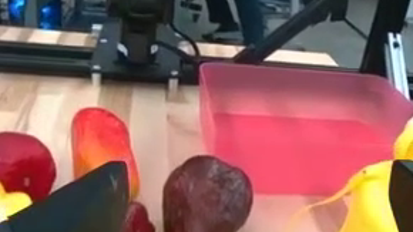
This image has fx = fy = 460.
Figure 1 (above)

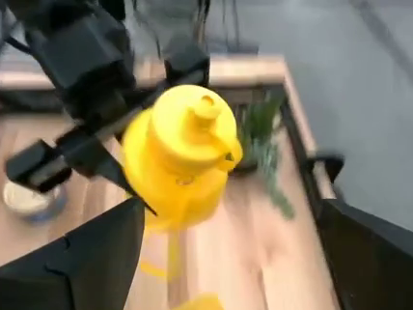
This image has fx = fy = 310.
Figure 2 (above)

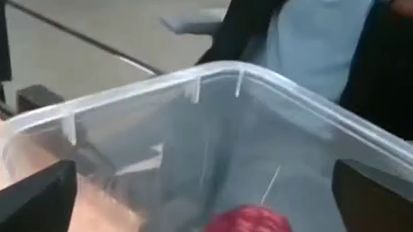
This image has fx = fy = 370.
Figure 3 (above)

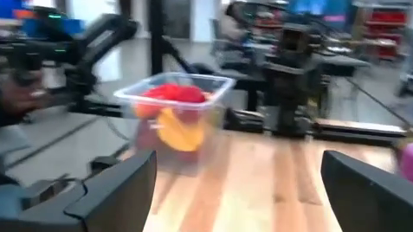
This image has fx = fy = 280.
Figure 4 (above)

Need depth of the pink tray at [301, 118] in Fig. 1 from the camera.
623 mm
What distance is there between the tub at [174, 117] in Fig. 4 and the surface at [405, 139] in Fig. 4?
484 mm
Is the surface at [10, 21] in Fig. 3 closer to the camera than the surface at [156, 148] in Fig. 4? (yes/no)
no
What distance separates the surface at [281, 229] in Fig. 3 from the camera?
222 mm
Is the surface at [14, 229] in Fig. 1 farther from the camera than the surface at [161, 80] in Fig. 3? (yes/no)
no
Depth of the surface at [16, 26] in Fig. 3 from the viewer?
2581 mm
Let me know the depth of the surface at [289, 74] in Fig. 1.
621 mm
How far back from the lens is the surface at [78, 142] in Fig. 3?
193 mm
